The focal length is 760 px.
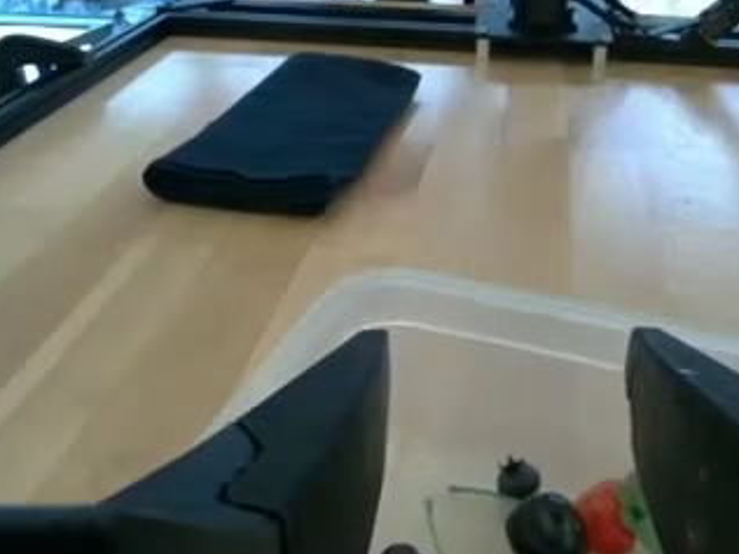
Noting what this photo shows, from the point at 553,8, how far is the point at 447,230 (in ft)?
1.17

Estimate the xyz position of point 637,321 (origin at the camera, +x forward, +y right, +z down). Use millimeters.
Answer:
(251, 91, 15)

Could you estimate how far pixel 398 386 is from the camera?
0.950 ft

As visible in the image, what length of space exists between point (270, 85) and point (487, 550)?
40.6 centimetres

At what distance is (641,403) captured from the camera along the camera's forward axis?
95 millimetres

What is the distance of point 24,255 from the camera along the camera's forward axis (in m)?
0.41

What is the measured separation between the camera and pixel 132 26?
70.3cm

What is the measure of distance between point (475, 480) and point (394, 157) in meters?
0.28

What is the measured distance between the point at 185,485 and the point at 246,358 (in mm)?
275

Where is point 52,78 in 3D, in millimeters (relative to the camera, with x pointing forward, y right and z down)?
(594, -240, -152)

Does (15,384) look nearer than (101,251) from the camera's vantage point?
Yes

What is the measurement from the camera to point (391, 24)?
0.71 metres

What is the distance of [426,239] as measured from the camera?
41.9cm

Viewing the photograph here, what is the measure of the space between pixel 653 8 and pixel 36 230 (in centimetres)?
70.0

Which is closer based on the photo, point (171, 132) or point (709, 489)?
point (709, 489)

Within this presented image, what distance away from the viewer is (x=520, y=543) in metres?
0.24

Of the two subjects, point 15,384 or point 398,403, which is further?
point 15,384

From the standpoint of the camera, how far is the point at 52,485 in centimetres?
28.2

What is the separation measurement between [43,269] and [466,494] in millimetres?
249

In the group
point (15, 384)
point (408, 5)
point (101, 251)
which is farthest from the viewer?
point (408, 5)

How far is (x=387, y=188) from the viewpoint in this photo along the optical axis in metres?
0.47

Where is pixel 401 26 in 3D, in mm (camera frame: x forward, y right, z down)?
(708, 31, -238)

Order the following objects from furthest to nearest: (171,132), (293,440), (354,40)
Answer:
1. (354,40)
2. (171,132)
3. (293,440)
